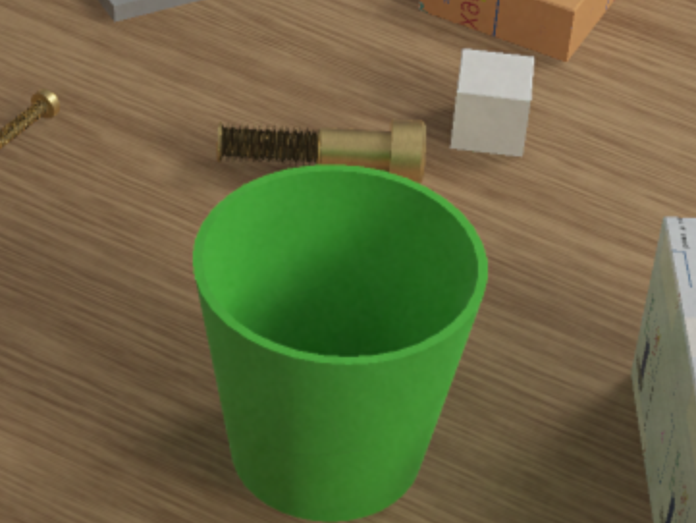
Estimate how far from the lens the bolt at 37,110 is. 81 centimetres
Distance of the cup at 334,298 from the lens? 70 centimetres
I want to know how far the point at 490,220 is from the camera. 79 centimetres
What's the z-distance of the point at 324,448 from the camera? 65 centimetres
